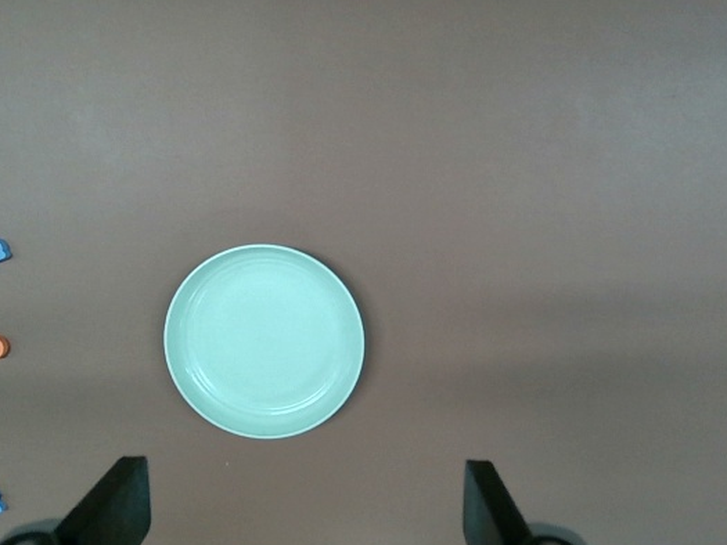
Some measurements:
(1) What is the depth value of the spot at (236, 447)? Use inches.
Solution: 22.4 in.
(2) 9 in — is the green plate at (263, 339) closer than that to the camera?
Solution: Nope.
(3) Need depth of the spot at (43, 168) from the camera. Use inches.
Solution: 20.6 in.
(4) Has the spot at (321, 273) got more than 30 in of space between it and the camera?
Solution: Nope.
